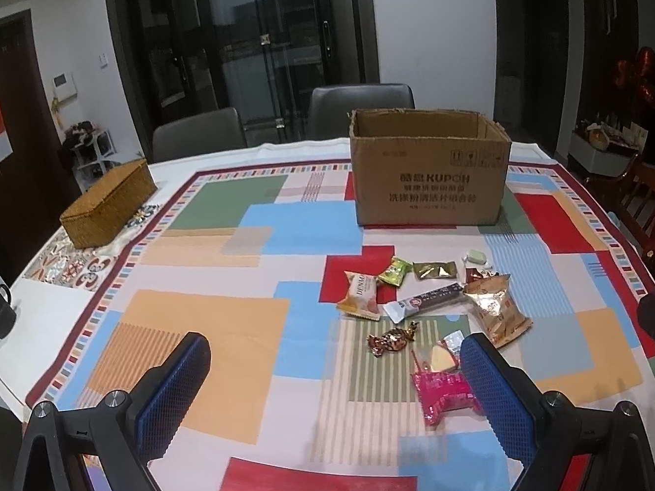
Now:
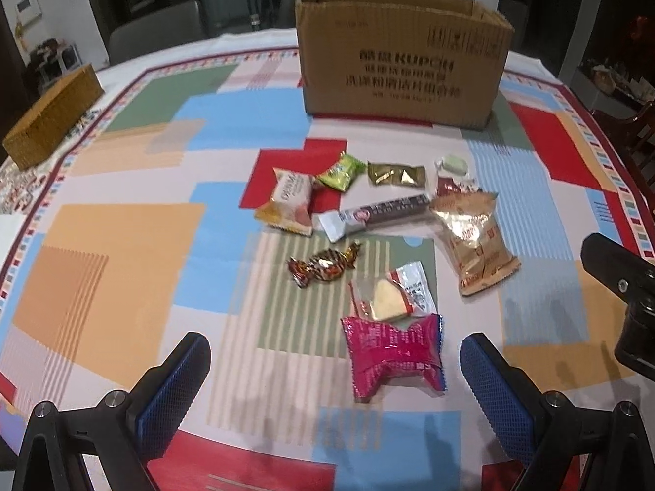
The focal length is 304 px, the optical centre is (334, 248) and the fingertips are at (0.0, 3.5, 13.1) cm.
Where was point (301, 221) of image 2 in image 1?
[372, 310]
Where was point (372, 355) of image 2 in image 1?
[436, 394]
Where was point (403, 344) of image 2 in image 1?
[457, 383]
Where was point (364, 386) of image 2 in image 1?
[432, 418]
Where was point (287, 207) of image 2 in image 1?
[361, 300]
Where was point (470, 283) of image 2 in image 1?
[496, 341]
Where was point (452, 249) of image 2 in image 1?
[482, 319]
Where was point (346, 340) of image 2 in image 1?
[415, 388]
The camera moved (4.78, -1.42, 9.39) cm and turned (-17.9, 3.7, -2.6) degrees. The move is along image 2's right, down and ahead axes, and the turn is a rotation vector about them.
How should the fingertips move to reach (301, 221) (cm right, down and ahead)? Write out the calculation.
Match in image 1: (372, 310)
Lens distortion: small
With the camera's turn undone = (372, 310) rotated by (17.9, -3.7, 2.6) degrees = (351, 215)
Disparity in x = 351 - 301 = 50 px
Pixels from centre = 351 - 334 = 17 px
Depth = (focal length × move right - pixels from centre × move ahead) / disparity = (304 × 4.78 - 17 × 9.39) / 50 = (1453.12 - 159.63) / 50 = 1293.49 / 50 = 25.9 cm
Right of the camera = (x - centre x) × depth / focal length = (301 - 334) × 25.9 / 304 = -2.8 cm
Down from the camera = (y - centre y) × depth / focal length = (221 - 248) × 25.9 / 304 = -2.3 cm
From the fingertips = (right, down, depth) - fingertips = (-2.8, -2.3, 25.9) - (0.0, 3.5, 13.1) = (-2.8, -5.8, 12.8) cm
Would closing now pinch that exact spot? no
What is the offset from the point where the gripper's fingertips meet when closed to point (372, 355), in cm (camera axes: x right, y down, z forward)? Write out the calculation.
Match in image 1: (436, 394)
Lens distortion: too large to triangulate
Depth by eye ≈ 18.2 cm
Right of the camera ≈ 2.4 cm
Down from the camera ≈ 6.7 cm
From the fingertips = (right, down, depth) - fingertips = (2.4, 6.7, 18.2) - (0.0, 3.5, 13.1) = (2.4, 3.2, 5.1) cm
Would closing now pinch that exact spot? no
